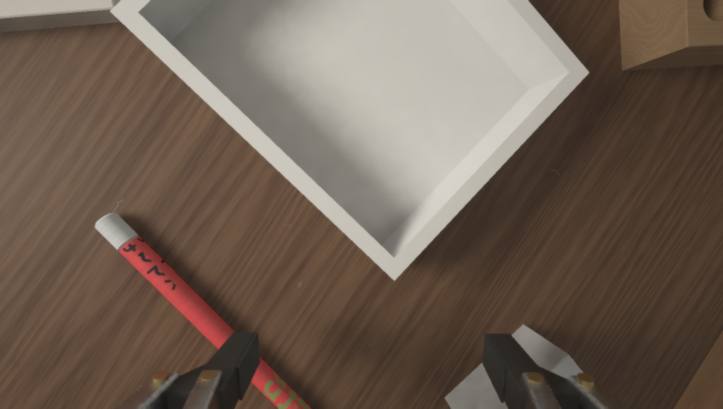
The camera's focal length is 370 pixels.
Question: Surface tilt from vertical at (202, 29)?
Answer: approx. 90 deg

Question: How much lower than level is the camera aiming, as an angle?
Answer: approx. 82 deg

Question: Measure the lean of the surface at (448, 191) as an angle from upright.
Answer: approx. 0 deg

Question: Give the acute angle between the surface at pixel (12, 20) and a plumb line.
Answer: approx. 2 deg

